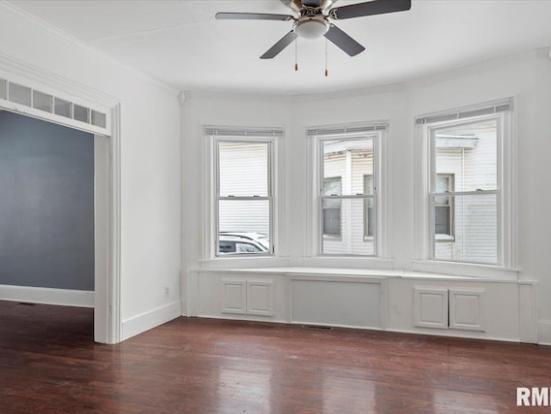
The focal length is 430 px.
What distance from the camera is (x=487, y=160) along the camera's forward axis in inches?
176

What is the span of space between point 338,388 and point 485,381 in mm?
1141

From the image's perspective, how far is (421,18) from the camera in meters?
3.38

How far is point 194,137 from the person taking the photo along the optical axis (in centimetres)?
540

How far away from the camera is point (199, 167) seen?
5.38 meters

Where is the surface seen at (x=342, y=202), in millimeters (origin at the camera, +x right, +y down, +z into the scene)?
(839, -61, 5364)

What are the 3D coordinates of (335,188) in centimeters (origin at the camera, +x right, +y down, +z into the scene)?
(76, -23, 540)

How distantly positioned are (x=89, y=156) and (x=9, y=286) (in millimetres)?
2339

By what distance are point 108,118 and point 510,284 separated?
426 centimetres

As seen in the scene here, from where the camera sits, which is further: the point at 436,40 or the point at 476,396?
the point at 436,40

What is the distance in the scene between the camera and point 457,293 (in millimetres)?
4367

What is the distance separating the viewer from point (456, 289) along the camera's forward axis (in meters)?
4.37

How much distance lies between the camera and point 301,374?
3410 millimetres

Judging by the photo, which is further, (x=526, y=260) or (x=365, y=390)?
(x=526, y=260)

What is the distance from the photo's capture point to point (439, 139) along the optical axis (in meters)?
4.83

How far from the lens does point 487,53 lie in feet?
13.6

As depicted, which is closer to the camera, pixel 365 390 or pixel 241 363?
pixel 365 390

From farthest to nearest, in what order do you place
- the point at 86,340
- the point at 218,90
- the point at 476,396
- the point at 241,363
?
1. the point at 218,90
2. the point at 86,340
3. the point at 241,363
4. the point at 476,396

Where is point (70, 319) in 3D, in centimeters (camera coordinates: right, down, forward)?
(-251, 138, 532)

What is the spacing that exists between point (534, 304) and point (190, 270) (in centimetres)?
377

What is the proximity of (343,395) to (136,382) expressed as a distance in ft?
5.14

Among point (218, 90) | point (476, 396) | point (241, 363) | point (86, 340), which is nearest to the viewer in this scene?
point (476, 396)

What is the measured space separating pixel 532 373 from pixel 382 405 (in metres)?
1.42
